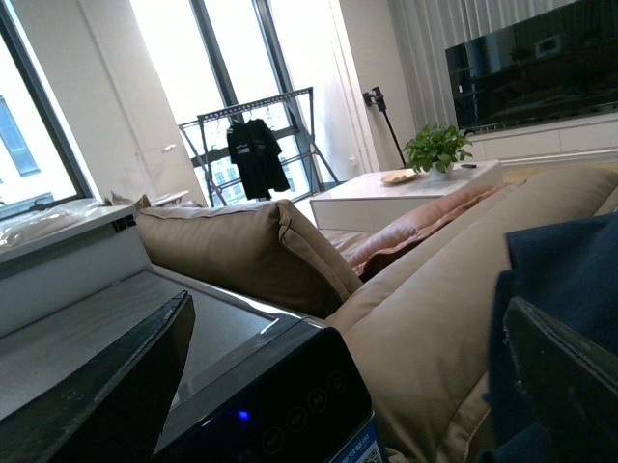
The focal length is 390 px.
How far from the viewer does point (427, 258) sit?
708 millimetres

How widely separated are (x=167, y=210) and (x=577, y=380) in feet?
3.529

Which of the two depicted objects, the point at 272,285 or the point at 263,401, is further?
the point at 272,285

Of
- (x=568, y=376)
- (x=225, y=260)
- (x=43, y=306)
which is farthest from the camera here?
(x=225, y=260)

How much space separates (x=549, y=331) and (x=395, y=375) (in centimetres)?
38.3

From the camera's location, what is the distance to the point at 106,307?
0.545 meters

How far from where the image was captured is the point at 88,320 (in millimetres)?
516

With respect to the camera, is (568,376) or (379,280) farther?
(379,280)

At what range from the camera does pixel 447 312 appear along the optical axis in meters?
0.518

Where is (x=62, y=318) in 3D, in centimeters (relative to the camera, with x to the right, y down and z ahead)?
(-35.8, 11.9, 55.4)

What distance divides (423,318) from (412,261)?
213mm

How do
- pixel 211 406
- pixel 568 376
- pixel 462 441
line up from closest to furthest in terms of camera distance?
1. pixel 568 376
2. pixel 211 406
3. pixel 462 441

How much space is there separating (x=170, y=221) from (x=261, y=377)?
0.792 metres

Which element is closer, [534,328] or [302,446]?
[534,328]

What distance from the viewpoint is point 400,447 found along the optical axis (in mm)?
391

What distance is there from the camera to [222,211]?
80.9 centimetres

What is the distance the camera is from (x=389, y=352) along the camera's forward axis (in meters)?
0.463

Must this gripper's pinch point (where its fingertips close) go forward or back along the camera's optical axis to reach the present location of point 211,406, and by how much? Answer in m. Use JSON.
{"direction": "forward", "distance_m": 0.149}

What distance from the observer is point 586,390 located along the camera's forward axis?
2.88 inches

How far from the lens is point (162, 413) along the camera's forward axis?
0.085 meters

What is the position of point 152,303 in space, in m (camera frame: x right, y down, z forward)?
(-0.206, 0.087, 0.505)

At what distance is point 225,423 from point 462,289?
41.6 cm

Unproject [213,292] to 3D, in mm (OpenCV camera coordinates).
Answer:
(-115, 67, 467)

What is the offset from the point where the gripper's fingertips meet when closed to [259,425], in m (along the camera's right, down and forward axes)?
(-0.044, 0.110, 0.158)

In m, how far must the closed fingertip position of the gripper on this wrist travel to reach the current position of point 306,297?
0.637

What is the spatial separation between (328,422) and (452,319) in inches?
10.88

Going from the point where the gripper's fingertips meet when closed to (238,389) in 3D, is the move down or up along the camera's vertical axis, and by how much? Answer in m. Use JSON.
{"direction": "down", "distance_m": 0.084}
